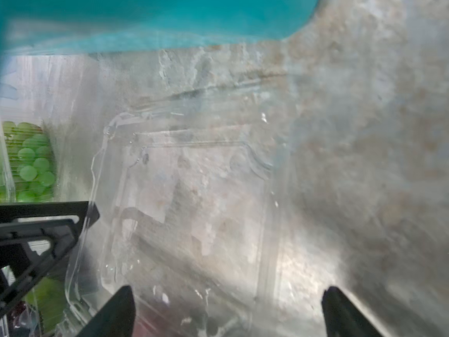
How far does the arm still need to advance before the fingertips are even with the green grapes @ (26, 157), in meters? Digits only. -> 0.256
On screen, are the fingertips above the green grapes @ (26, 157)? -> no
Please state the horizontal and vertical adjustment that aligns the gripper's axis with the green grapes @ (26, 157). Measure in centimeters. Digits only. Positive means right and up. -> [-29.4, -8.0]
